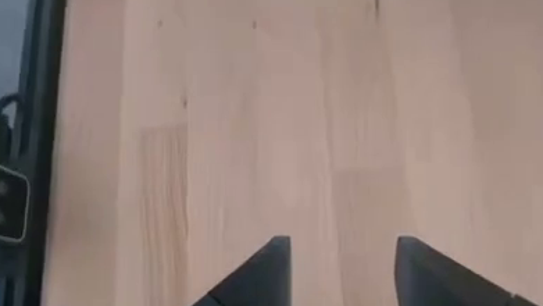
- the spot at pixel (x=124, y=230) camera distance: 29cm
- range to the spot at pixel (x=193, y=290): 27cm
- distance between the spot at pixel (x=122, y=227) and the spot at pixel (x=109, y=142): 6cm
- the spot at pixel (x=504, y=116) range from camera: 29cm
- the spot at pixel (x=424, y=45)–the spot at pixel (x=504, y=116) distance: 7cm
